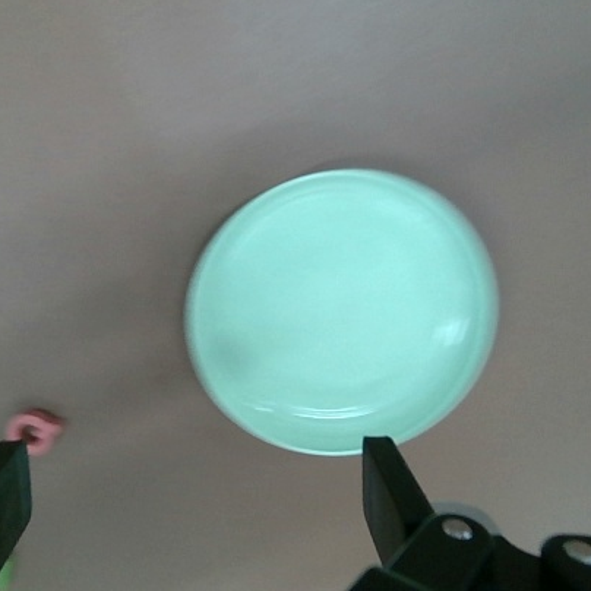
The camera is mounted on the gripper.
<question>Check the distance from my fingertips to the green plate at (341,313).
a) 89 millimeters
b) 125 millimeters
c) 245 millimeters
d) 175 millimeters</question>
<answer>c</answer>
